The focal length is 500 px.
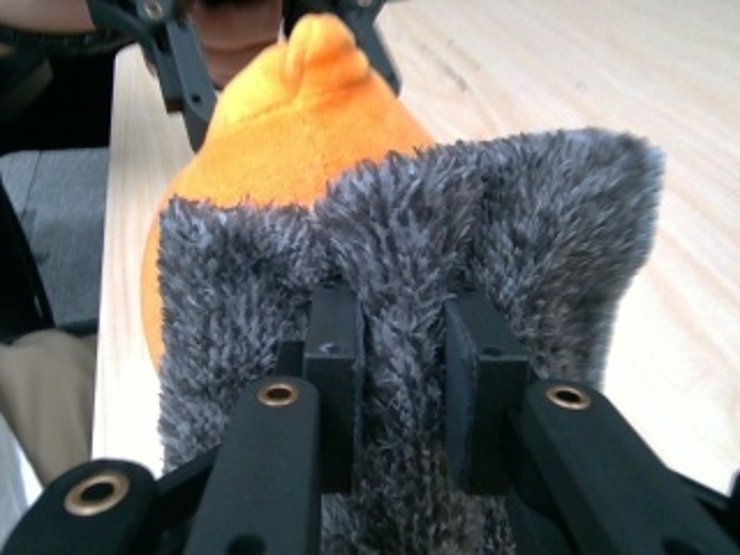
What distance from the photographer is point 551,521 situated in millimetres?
62

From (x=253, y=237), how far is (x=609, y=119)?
33.7 centimetres

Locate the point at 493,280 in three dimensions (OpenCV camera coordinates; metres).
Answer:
(0.023, 0.001, 0.094)

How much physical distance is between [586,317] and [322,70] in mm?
85

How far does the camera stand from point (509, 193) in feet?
0.300

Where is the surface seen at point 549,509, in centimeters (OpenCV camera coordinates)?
(2.2, 2.8, 6.2)

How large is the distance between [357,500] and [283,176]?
7.1 cm

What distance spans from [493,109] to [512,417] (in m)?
0.329

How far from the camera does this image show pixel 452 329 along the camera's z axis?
0.084 m

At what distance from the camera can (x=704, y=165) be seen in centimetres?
31.2

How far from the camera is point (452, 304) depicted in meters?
0.088

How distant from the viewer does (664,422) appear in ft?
0.652

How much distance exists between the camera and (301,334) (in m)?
0.091

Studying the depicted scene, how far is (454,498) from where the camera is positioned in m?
0.091

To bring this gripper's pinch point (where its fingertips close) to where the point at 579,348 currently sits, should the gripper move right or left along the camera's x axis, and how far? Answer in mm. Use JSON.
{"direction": "right", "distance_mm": 42}

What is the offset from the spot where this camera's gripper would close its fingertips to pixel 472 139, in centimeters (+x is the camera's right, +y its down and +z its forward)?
(6.5, -9.8, 22.5)

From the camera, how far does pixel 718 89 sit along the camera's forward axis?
375 millimetres

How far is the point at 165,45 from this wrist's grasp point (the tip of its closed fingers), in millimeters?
115

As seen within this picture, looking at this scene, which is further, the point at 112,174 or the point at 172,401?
the point at 112,174

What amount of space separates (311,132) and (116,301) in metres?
0.172

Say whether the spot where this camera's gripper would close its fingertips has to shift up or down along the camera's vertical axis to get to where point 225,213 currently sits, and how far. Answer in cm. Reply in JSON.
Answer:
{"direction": "up", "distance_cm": 1.8}

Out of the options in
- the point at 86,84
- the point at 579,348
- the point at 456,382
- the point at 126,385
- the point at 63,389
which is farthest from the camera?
the point at 86,84

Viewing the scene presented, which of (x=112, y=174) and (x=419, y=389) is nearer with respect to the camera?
(x=419, y=389)

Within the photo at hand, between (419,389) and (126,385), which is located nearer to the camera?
(419,389)

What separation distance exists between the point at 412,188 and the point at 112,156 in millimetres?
320

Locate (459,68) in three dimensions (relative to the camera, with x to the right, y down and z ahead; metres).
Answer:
(0.072, -0.169, 0.410)

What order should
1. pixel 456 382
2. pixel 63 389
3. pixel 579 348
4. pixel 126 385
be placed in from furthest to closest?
pixel 63 389, pixel 126 385, pixel 579 348, pixel 456 382
